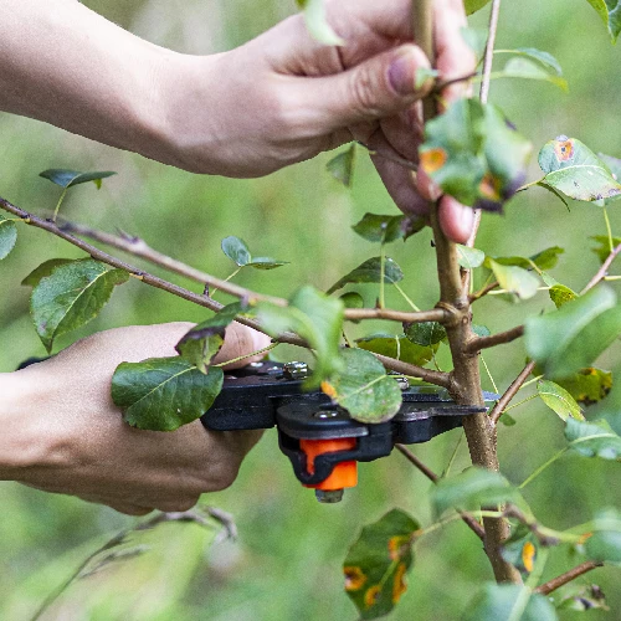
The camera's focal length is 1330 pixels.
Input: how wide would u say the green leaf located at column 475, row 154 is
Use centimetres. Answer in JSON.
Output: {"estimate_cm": 3.7}
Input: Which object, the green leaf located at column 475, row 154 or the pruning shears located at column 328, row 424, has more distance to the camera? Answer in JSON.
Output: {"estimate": "pruning shears"}
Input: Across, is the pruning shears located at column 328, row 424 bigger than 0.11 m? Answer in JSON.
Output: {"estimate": false}
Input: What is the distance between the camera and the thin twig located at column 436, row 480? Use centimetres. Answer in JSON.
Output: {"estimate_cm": 65.2}
